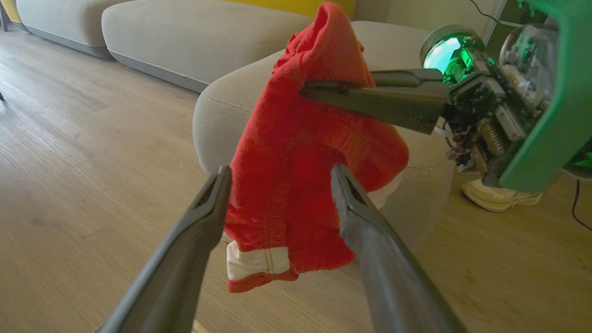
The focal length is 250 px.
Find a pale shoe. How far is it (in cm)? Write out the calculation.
Position in the image: (497, 197)
Edges: (461, 189), (532, 205)
Span in the image = √((532 − 461)² + (205 − 189)²) = 73 px
Physical span ≈ 23.6 cm
Depth = focal length × physical span ÷ span in the image = 250 × 23.6 ÷ 73 = 80.8 cm
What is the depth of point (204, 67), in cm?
105.6
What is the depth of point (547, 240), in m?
0.69
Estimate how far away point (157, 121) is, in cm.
105.4
